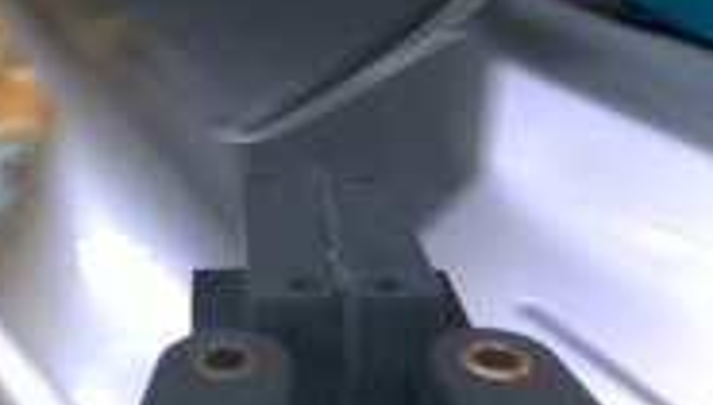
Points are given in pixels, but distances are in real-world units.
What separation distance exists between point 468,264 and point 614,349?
2.8 cm

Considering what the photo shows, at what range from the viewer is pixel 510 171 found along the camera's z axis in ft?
0.552

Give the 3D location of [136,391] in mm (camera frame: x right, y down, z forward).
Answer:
(-39, 34, 147)

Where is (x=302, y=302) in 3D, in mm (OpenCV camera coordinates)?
(-5, 9, 79)

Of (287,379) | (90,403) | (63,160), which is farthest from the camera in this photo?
(63,160)

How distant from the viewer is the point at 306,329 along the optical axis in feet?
0.260

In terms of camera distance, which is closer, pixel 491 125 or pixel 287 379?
pixel 287 379

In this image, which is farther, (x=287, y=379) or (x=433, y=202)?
(x=433, y=202)

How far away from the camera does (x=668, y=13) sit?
16.7 cm

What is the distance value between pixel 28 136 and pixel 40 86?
18mm

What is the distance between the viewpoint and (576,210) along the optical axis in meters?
0.163

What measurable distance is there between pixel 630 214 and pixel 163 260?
8.7 cm

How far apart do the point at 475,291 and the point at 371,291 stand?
0.077 metres

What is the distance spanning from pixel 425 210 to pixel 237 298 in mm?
79

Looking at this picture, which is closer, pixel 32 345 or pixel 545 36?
pixel 32 345

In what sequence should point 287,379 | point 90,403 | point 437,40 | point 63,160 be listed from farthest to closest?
point 63,160 → point 90,403 → point 437,40 → point 287,379

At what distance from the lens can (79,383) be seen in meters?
0.148

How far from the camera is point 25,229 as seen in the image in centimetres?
16.6

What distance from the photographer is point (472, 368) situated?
72mm

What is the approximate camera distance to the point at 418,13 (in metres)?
0.095

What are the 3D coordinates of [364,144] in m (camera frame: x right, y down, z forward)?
(0.001, -0.007, 0.103)

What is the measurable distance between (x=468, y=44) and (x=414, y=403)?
44 mm

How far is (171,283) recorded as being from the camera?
0.518 feet
